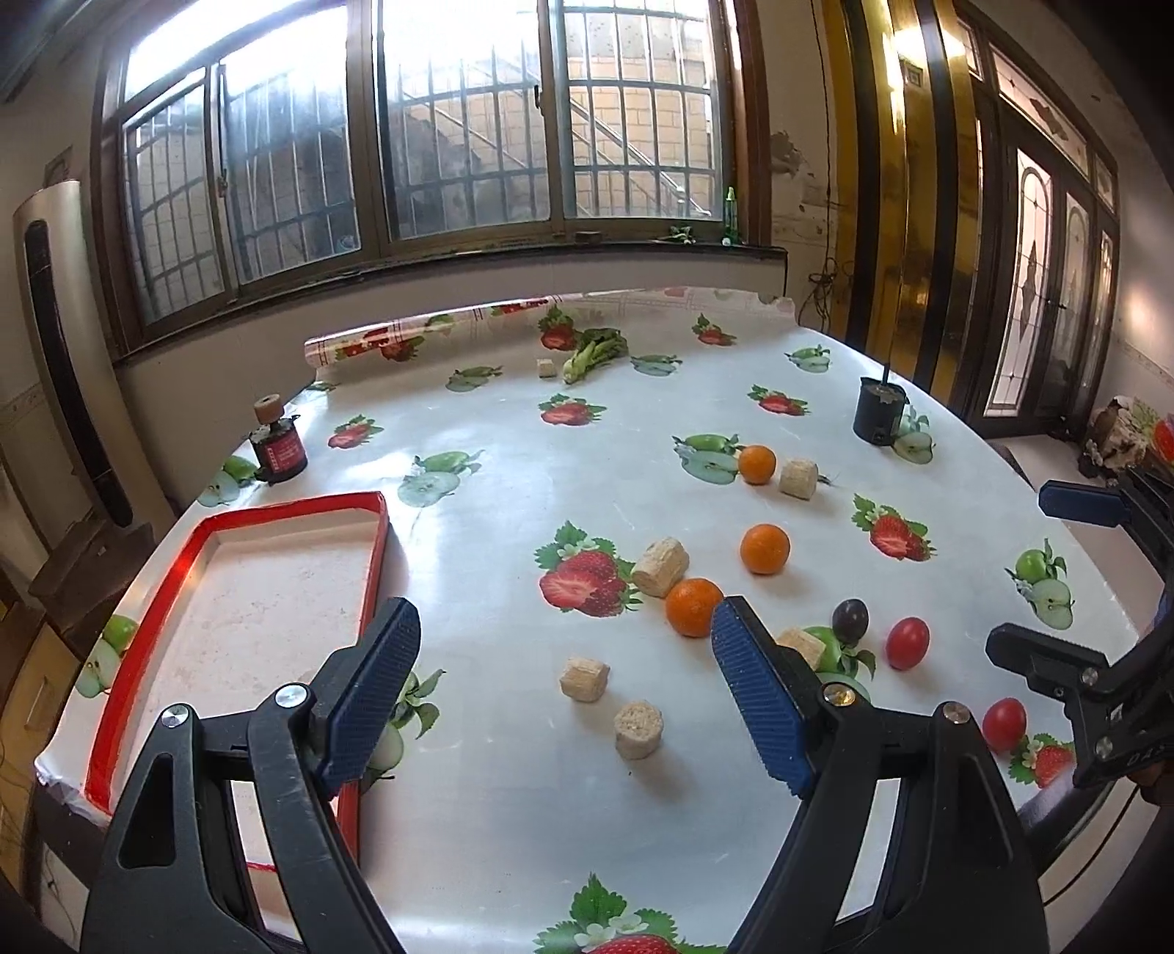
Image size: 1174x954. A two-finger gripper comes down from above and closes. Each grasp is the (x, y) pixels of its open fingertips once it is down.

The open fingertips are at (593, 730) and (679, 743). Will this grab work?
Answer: Yes

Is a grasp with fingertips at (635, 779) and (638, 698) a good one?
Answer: Yes

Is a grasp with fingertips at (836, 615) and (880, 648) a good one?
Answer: No

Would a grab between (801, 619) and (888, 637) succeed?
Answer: No

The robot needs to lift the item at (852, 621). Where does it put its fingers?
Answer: [[822, 655], [869, 605]]

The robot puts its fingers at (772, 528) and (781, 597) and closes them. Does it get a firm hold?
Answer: Yes

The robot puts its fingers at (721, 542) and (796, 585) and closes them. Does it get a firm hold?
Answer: Yes

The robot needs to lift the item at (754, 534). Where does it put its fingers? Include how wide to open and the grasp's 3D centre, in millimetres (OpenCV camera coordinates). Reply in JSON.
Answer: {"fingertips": [[732, 545], [792, 572]], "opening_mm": 50, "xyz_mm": [141, 55, 298]}

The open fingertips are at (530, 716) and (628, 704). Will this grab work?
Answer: No

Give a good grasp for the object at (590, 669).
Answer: [[542, 687], [630, 682]]

